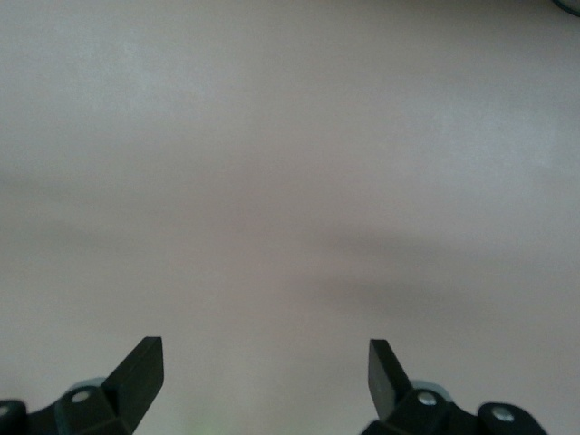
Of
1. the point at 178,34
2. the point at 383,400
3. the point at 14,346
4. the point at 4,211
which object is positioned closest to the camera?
the point at 383,400

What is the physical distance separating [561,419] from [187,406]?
701 mm

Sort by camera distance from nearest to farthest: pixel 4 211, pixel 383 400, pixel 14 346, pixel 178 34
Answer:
pixel 383 400 < pixel 178 34 < pixel 4 211 < pixel 14 346

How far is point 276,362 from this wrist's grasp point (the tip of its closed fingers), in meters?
0.494

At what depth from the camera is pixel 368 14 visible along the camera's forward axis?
50.5 cm

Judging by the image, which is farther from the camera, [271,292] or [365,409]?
[365,409]

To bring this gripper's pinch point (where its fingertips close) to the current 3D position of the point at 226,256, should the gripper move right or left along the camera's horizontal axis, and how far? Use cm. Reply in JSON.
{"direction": "left", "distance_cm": 9.8}

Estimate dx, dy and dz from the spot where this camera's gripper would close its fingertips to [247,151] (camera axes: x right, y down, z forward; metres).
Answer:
(-0.058, -0.163, 0.377)

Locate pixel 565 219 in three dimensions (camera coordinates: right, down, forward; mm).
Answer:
(458, 1, 581)

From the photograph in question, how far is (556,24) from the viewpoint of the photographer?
0.517 metres

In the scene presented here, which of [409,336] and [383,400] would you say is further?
[409,336]

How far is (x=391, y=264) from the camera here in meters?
0.589

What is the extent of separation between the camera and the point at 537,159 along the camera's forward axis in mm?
559

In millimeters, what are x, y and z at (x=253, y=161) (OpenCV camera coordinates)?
(-60, -89, 544)

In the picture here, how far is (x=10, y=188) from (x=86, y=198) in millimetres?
115

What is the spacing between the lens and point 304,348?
614 mm

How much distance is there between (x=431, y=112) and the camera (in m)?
0.539

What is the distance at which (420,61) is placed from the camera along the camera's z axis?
52.2cm

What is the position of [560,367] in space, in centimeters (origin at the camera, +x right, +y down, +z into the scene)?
(49.2, 27.3, 63.8)

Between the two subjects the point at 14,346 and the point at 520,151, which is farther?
the point at 14,346

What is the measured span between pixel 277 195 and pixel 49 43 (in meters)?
0.392

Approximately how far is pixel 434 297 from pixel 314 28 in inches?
18.70

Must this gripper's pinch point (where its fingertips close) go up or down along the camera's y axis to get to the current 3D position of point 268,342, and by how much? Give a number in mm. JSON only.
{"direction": "down", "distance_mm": 155}

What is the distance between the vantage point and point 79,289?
575 mm

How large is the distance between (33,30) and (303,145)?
0.414m

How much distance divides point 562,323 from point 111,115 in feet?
2.730

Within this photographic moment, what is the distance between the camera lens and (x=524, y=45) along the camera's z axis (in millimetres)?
522
